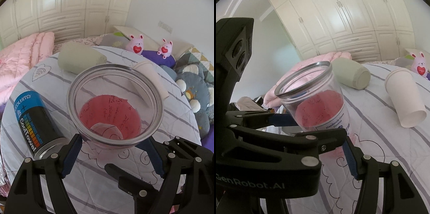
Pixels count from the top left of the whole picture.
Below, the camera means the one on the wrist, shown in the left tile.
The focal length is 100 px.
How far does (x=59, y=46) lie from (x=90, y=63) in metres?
1.252

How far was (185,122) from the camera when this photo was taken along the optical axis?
0.674ft

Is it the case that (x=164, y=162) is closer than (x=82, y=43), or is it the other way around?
(x=164, y=162)

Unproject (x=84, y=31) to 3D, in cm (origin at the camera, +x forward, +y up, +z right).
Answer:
(138.1, 130.9, -40.6)

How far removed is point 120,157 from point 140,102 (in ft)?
0.419

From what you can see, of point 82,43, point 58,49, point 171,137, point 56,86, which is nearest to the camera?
point 171,137

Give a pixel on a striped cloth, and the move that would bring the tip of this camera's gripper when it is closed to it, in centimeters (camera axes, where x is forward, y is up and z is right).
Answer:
(172, 118), offset (7.8, 0.8, 15.1)

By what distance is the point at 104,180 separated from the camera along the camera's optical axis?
0.440 ft

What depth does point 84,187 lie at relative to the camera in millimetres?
123

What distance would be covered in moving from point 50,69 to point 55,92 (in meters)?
0.092

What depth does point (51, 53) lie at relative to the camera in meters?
0.705

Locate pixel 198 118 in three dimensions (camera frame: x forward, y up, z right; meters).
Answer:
(0.452, -0.073, 0.596)

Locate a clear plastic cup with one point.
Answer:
(114, 105)

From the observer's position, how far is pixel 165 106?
224 mm

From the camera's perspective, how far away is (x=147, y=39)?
1.034 meters

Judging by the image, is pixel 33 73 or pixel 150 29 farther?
pixel 150 29

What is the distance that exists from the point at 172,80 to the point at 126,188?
341mm

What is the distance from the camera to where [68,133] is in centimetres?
16.8

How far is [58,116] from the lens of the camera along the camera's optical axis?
0.181 metres
